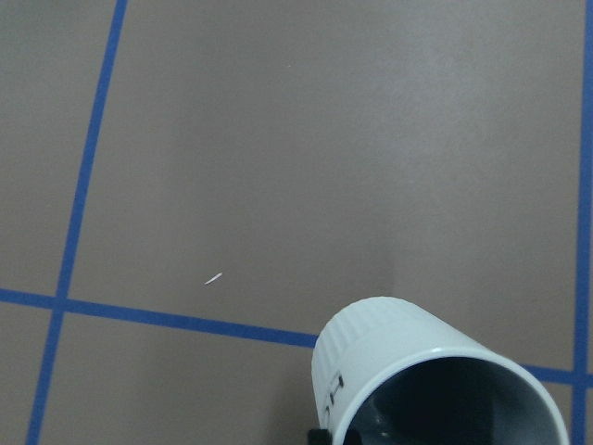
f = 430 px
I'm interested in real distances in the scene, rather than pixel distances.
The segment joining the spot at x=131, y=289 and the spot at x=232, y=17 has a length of 24cm.
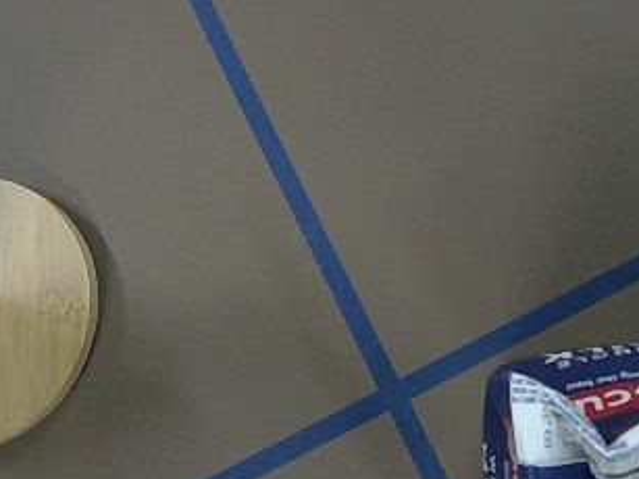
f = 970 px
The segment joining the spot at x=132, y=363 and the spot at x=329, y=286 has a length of 10cm.
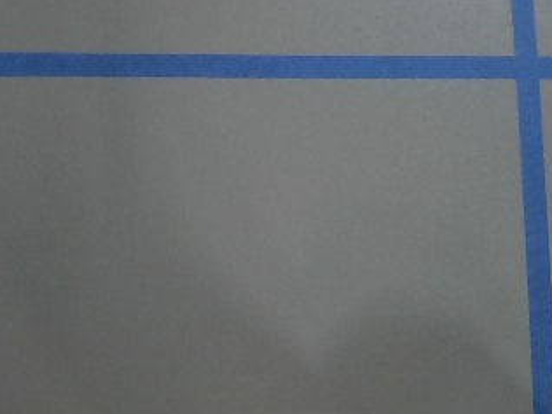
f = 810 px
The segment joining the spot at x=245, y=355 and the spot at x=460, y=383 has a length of 9cm.
